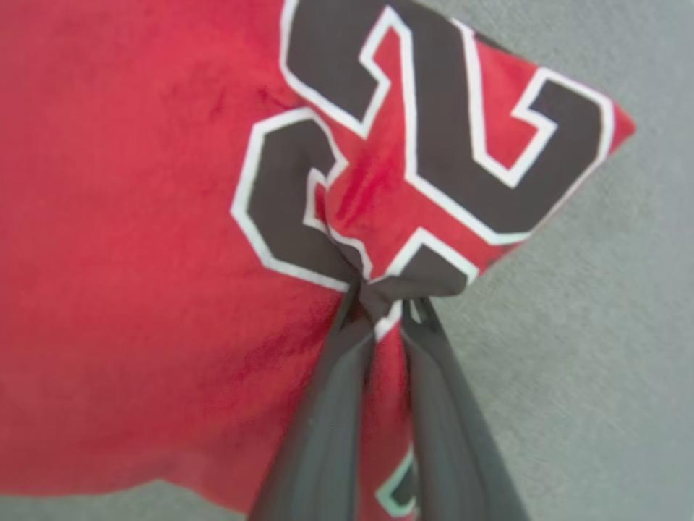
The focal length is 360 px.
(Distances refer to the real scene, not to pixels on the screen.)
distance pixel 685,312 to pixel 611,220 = 9.9 cm
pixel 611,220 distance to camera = 17.3 cm
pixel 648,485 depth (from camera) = 20.4 cm
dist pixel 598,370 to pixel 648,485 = 10.9 cm
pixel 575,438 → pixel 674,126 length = 19.7 cm
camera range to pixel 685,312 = 20.2 cm
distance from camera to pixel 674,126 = 19.3 cm
